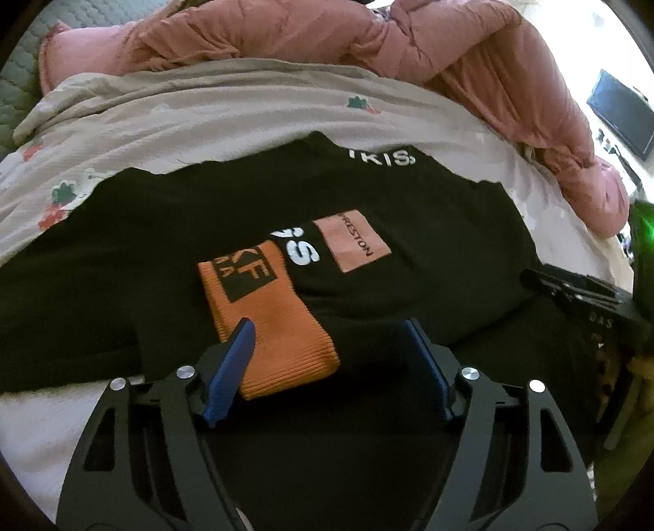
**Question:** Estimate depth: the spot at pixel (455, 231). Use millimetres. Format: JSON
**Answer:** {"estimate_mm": 211}

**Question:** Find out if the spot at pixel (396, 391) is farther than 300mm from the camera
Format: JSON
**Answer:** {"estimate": false}

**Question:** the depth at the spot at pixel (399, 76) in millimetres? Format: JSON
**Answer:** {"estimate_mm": 398}

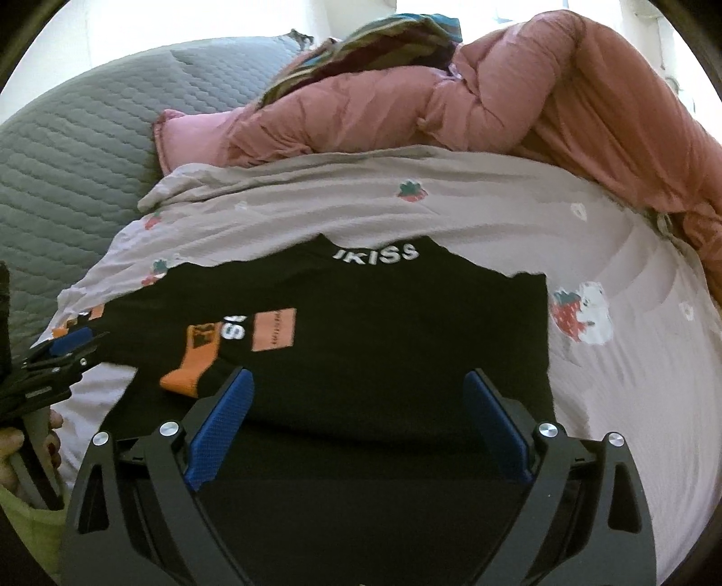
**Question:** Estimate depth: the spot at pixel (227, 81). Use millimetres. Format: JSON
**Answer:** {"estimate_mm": 780}

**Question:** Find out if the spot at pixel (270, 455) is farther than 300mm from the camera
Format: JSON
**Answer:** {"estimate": false}

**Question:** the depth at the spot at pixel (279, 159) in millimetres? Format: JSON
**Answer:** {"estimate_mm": 508}

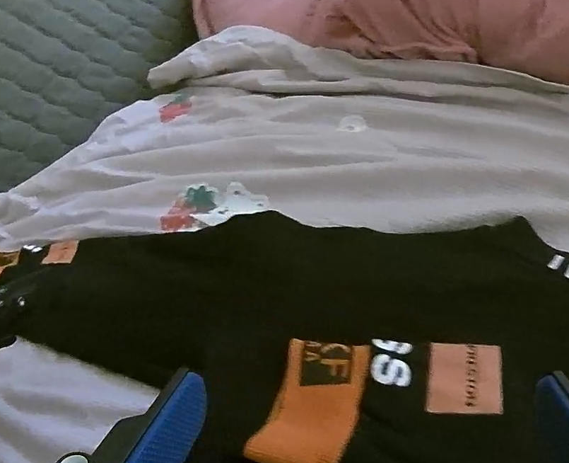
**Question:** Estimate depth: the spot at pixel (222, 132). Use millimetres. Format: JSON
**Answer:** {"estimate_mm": 509}

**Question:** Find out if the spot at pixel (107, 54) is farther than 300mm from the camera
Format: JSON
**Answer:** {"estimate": true}

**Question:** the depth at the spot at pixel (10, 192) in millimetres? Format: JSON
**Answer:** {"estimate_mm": 478}

